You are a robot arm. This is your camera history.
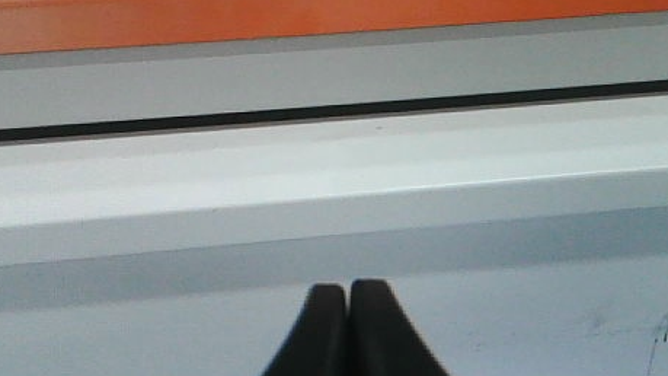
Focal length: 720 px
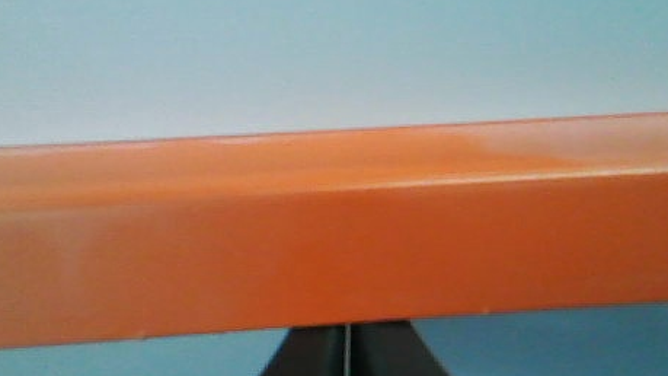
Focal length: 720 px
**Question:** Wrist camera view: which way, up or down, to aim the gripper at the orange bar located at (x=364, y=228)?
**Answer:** Up, as the camera sees it.

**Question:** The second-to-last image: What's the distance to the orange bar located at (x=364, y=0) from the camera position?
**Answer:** Around 30.0 cm.

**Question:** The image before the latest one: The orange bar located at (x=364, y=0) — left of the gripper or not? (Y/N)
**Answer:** N

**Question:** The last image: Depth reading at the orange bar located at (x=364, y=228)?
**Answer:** Depth: 10.1 cm.

